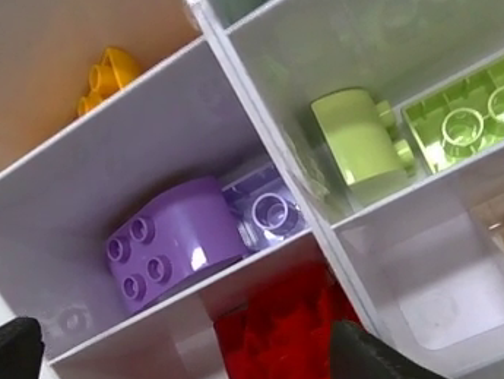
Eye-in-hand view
Q1. gripper to the glossy purple half-round lego seen at (x=143, y=227): go left or go right?
A1. Left, I think.

Q2. What advance is still needed to bring the fingertips level with the glossy purple half-round lego seen at (x=143, y=227)?
A2. About 6.1 cm along the axis.

